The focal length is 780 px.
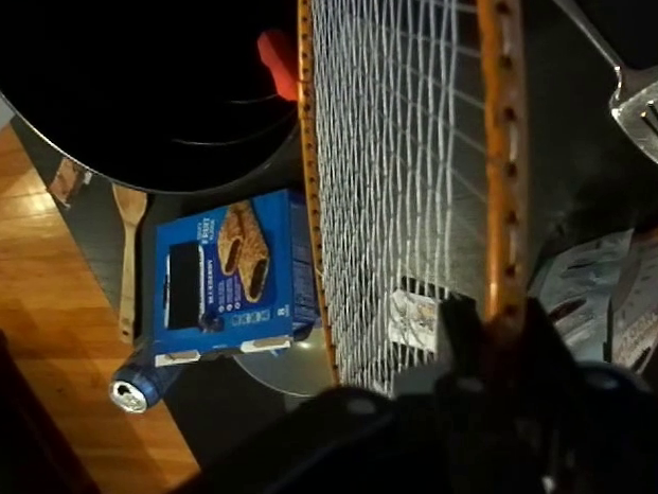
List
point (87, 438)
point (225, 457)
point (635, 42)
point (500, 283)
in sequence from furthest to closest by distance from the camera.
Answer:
point (87, 438)
point (635, 42)
point (500, 283)
point (225, 457)

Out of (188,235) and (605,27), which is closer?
(605,27)

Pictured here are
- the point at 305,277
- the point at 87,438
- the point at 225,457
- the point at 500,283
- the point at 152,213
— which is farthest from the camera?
the point at 87,438

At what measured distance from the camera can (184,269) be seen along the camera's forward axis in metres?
0.91

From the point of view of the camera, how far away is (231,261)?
0.87m

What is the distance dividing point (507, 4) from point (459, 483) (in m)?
0.09

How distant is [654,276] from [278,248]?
0.38m

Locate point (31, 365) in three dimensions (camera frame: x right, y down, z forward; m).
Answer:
(-1.089, 0.434, 2.885)

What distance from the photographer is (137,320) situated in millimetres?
1080

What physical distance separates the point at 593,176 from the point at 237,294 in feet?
1.28

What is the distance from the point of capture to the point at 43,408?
302.4 centimetres

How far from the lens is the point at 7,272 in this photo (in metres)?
2.63

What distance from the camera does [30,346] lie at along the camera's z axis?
9.237 ft

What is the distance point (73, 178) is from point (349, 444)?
93.3 centimetres

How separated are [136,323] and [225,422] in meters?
0.21

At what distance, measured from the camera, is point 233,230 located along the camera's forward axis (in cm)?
87.6

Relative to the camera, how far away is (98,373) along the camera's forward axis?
2.75 meters

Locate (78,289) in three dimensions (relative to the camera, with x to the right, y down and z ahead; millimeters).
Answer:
(-806, 139, 2541)

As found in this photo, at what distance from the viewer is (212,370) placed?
1107 millimetres

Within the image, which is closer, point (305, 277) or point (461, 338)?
point (461, 338)

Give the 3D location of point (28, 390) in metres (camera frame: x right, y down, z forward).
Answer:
(-1.134, 0.544, 2.973)

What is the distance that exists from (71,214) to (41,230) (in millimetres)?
1509

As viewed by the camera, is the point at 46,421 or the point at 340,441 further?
the point at 46,421
